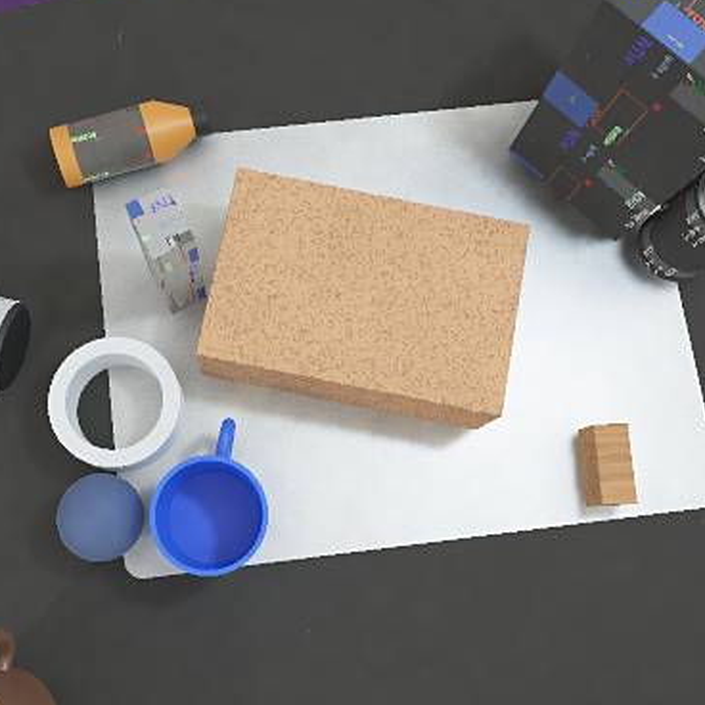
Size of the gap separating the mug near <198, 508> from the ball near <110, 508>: 0.01 m
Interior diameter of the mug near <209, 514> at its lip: 0.08 m
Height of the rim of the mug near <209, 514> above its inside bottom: 0.07 m
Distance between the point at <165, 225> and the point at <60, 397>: 0.17 m
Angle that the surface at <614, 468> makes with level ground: 0 deg
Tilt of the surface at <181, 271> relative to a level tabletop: 90 deg
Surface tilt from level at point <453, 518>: 0 deg
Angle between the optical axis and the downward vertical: 13 deg
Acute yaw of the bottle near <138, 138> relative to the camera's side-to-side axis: 18 deg
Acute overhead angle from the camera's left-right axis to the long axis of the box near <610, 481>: 87 deg
